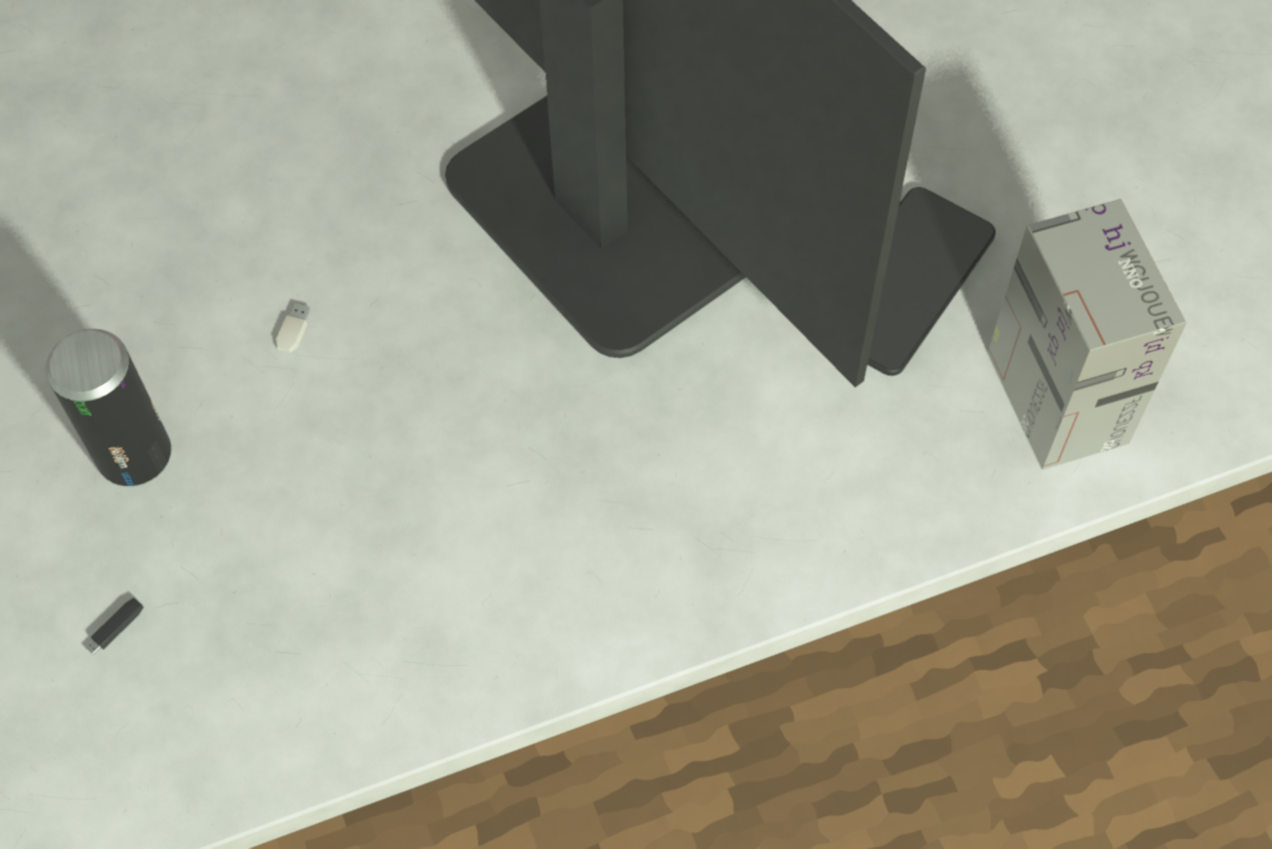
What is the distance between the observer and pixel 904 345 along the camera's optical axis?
138.6 cm

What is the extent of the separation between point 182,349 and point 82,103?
242mm

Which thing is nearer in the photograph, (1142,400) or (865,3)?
(1142,400)

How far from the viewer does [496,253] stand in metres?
1.435

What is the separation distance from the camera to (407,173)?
4.819 feet

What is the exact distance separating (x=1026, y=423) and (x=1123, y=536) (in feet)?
3.163

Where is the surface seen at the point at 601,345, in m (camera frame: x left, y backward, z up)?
(0.025, -1.386, 0.057)

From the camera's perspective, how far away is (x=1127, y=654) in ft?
7.192

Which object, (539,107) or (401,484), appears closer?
(401,484)

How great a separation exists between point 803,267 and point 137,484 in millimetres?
487

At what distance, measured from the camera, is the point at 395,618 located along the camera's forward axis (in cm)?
130.0

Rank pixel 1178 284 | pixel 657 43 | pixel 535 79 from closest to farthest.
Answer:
pixel 657 43
pixel 1178 284
pixel 535 79

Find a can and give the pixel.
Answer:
(108, 407)

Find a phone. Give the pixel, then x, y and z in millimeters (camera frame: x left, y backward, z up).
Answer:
(923, 273), at (-210, -1414, 110)

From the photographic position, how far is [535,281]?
1.413 meters

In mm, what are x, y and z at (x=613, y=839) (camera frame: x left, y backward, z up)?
(24, -2098, -449)

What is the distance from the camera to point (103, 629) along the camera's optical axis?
1.289 metres

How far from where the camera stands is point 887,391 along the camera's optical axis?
1378 millimetres

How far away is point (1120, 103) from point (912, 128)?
20.95 inches
